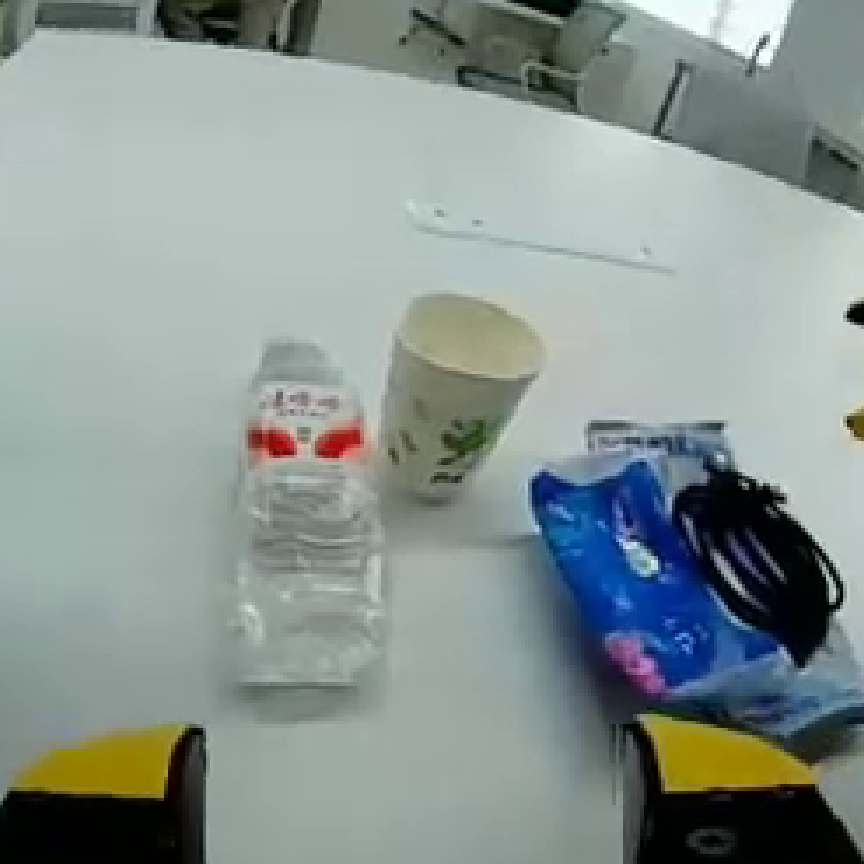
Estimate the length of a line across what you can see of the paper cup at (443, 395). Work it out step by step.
True size ≈ 5.9 cm
Endpoints: (389, 363), (503, 432)
Size in the image = √((503 - 389)² + (432 - 363)²) = 133 px
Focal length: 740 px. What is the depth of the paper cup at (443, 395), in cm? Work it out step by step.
Depth = focal length × true size / size in the image = 740 × 5.9 / 133 = 32.8 cm
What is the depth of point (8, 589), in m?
0.252
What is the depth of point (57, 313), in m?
0.395
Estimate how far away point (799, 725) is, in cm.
25.7
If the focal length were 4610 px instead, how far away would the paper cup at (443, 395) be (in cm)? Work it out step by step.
Depth = focal length × true size / size in the image = 4610 × 5.9 / 133 = 204.5 cm
